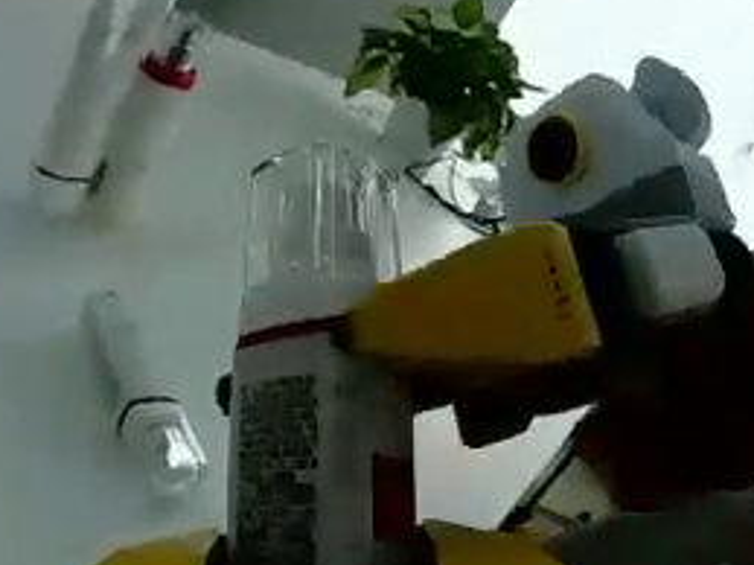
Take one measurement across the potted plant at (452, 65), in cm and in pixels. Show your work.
Real size ≈ 29.8 cm
Endpoints: (387, 27), (513, 100)
Apparent size = √((513 - 387)² + (100 - 27)²) = 146 px
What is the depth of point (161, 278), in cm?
42.5
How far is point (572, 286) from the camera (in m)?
0.106
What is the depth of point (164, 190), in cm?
54.4
